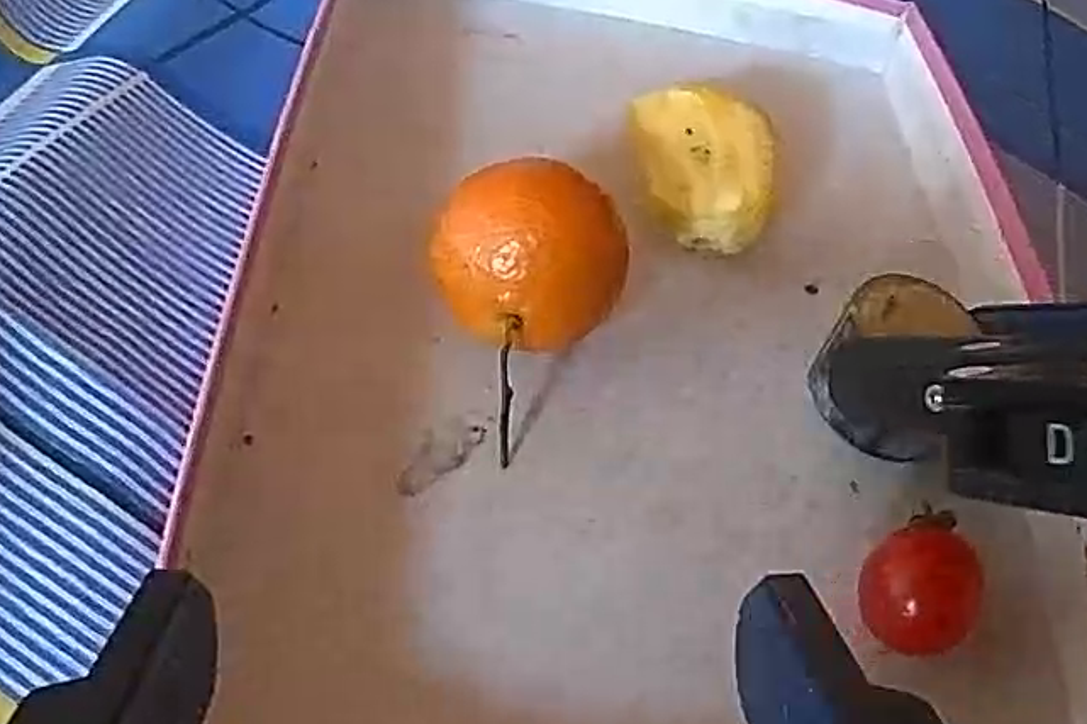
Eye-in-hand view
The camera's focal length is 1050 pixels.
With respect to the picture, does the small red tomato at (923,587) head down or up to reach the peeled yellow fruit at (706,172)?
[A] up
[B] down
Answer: [A]
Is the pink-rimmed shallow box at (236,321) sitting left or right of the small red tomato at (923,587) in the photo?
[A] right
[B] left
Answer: [B]
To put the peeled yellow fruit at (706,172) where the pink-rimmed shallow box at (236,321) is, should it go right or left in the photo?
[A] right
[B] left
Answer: [B]
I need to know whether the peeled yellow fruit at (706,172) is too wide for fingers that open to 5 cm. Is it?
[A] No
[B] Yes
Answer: [A]
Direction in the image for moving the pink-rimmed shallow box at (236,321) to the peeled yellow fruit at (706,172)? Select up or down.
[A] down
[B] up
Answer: [B]
